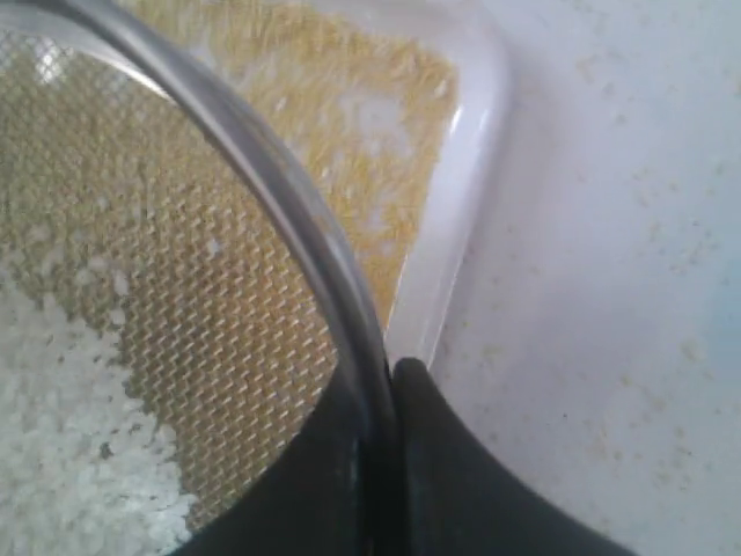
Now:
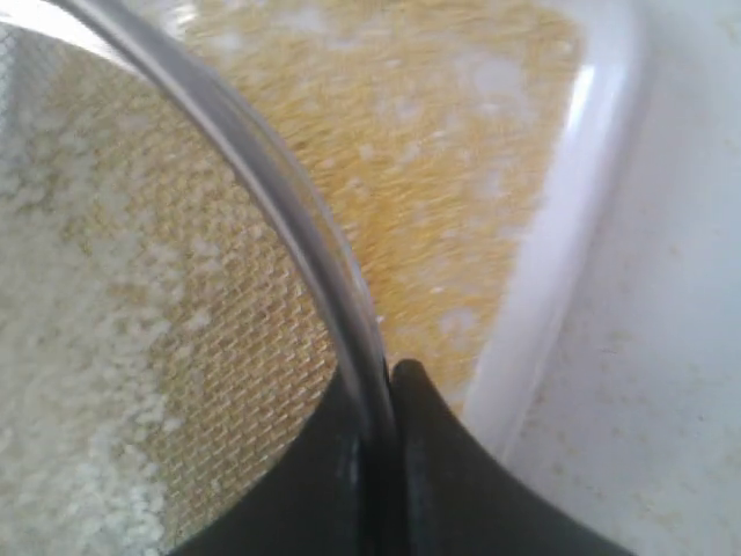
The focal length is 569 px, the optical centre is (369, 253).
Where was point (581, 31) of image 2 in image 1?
[452, 76]
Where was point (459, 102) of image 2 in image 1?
[345, 137]
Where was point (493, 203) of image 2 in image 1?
[380, 230]
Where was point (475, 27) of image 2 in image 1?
[358, 69]
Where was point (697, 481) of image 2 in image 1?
[565, 473]
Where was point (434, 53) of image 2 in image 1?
[321, 92]
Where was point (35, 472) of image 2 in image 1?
out of view
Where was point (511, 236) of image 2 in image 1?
[397, 260]
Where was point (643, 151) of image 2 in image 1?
[509, 182]
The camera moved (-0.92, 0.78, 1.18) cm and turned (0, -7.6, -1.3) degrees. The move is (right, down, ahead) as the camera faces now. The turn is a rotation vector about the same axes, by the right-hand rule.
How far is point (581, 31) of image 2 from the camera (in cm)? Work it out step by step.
In image 1: (452, 76)
Lens distortion: small
Corrected for the turn = (452, 76) rotated by (0, 7.6, 1.3) degrees = (535, 74)
Disparity in x = 535 − 581 = -46 px
Pixels from centre = 535 − 369 = 166 px
Depth = (focal length × move right − pixels from centre × move ahead) / disparity = (569 × (-0.92) − 166 × 1.18) / (-46) = (-523.48 − 195.88) / (-46) = -719.36 / (-46) = 15.6 cm
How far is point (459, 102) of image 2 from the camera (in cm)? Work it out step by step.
In image 1: (345, 137)
Lens distortion: small
Corrected for the turn = (345, 137) rotated by (0, 7.6, 1.3) degrees = (423, 137)
Disparity in x = 423 − 459 = -36 px
Pixels from centre = 423 − 369 = 54 px
Depth = (focal length × move right − pixels from centre × move ahead) / disparity = (569 × (-0.92) − 54 × 1.18) / (-36) = (-523.48 − 63.72) / (-36) = -587.2 / (-36) = 16.3 cm
